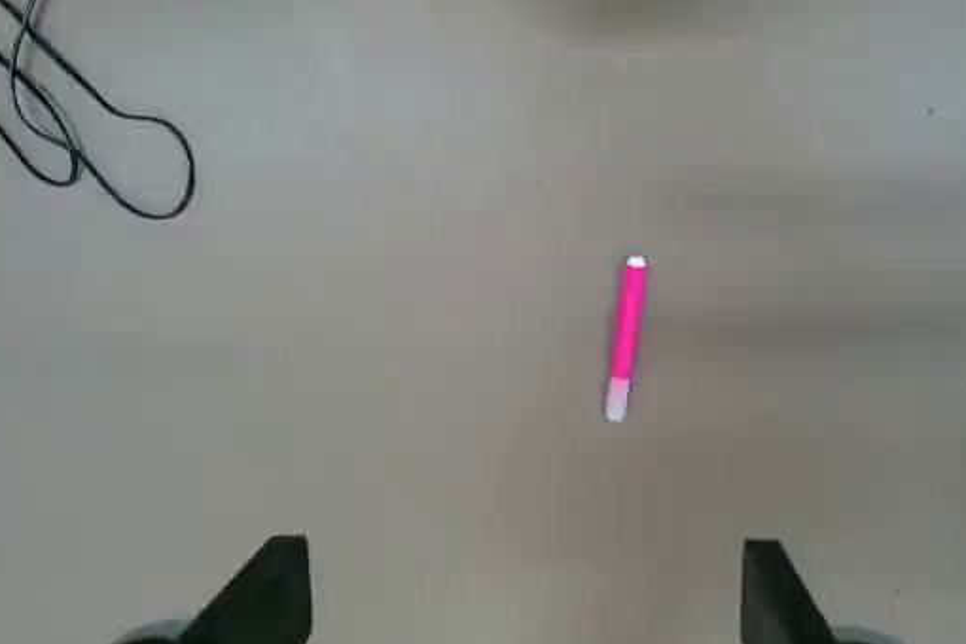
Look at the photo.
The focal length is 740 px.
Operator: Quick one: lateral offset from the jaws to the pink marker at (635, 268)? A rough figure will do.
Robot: right by 5 cm
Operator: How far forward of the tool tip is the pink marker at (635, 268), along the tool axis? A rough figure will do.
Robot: 42 cm
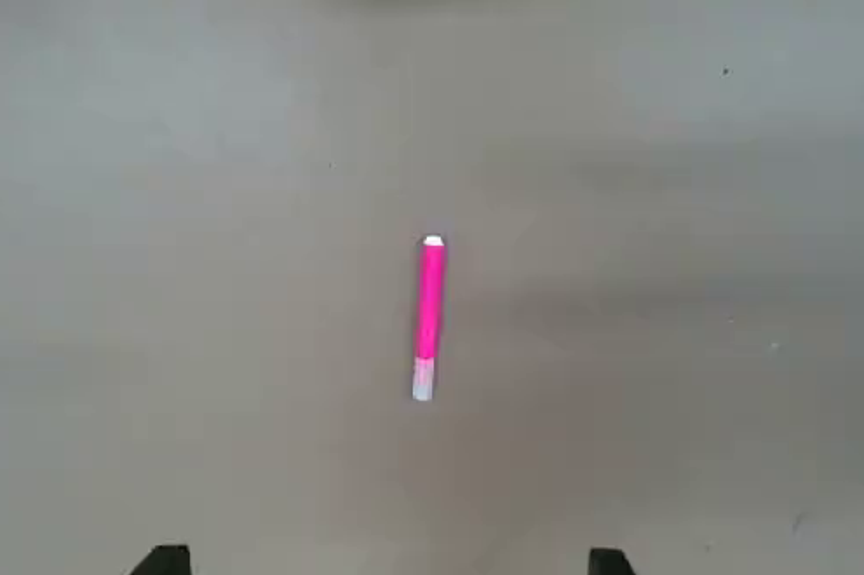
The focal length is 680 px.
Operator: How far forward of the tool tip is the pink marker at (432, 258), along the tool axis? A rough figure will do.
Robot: 38 cm
